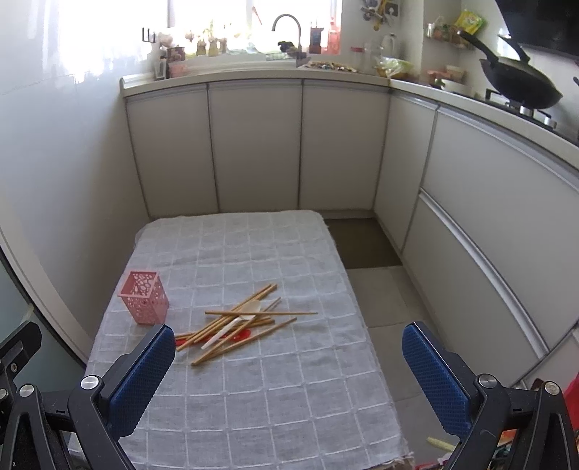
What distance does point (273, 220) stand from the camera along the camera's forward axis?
824 millimetres

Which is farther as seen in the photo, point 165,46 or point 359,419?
point 165,46

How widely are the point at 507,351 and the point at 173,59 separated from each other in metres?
1.937

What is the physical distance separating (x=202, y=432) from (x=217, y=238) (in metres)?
0.528

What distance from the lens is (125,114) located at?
0.917 metres

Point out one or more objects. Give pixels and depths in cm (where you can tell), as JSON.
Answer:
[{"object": "grey checked tablecloth", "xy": [261, 398], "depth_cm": 40.4}, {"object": "pink perforated holder", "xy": [145, 302], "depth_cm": 46.5}, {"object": "white spoon", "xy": [235, 320], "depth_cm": 51.8}, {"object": "wok", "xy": [521, 89]}]

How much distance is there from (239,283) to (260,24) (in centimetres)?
149.4

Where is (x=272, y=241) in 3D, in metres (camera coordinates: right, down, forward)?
(-0.048, -0.009, 0.747)

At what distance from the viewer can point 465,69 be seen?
39.17 inches

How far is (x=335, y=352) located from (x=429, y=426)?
48.1 cm

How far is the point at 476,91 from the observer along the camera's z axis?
0.967 metres

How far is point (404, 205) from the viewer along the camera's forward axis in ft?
3.305

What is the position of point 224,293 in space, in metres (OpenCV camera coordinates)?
(-0.149, 0.111, 0.592)

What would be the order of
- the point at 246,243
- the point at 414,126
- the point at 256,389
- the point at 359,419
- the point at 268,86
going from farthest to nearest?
the point at 268,86 → the point at 414,126 → the point at 246,243 → the point at 256,389 → the point at 359,419

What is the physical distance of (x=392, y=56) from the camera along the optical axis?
3.793ft

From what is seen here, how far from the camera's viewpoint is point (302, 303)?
57.5 centimetres

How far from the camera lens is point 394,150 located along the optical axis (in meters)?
1.035

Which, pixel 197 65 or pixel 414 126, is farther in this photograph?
pixel 197 65
